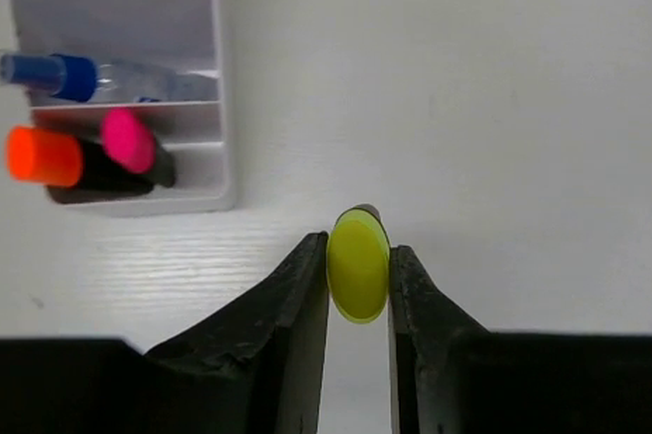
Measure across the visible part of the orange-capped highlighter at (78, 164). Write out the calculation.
Actual size ≈ 2.6 cm
Edge pixels: (74, 188), (84, 140)
Size in the image = √((84 − 74)² + (188 − 140)²) = 49 px
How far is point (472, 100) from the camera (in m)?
0.407
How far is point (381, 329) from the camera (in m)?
0.085
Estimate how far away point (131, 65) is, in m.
0.298
